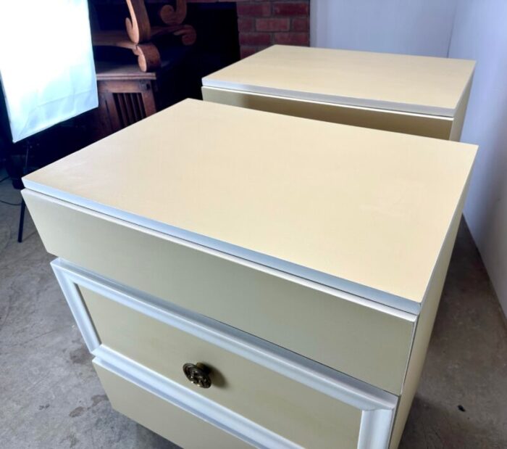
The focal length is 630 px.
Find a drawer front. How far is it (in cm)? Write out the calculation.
Location: (235, 291)
Edges: (29, 207), (408, 355)
Span in the image = sqrt((408 - 29)**2 + (355 - 207)**2) = 407 px
Physical span ~ 50.4 cm
Distance from the camera = focal length * physical span / span in the image = 630 * 50.4 / 407 = 78.0 cm
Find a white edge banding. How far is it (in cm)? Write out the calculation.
Location: (240, 254)
Edges: (23, 181), (417, 312)
Span in the image = sqrt((417 - 23)**2 + (312 - 181)**2) = 415 px
Physical span ~ 48.9 cm
Distance from the camera = focal length * physical span / span in the image = 630 * 48.9 / 415 = 74.2 cm
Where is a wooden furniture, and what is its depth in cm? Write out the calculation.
Location: (350, 88)
Edges: (204, 77), (467, 97)
Span in the image = sqrt((467 - 204)**2 + (97 - 77)**2) = 264 px
Physical span ~ 50.4 cm
Distance from the camera = focal length * physical span / span in the image = 630 * 50.4 / 264 = 120.3 cm
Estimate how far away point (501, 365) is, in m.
1.323
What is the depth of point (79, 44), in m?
1.715
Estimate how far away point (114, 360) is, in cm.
108.9
